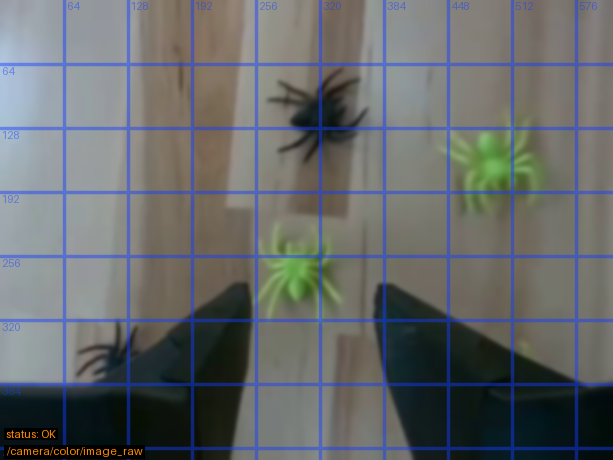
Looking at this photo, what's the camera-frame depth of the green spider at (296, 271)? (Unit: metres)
0.140 m
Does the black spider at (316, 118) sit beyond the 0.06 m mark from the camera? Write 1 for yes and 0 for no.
1
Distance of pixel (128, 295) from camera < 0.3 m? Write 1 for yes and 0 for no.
1
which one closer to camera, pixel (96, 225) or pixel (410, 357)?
Pixel (410, 357)
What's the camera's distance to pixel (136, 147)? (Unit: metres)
0.150 m
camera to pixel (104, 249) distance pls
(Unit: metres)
0.150 m
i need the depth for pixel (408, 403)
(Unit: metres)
0.085 m
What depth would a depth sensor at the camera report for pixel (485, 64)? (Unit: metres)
0.134 m
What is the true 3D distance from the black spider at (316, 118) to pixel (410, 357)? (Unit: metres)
0.087 m
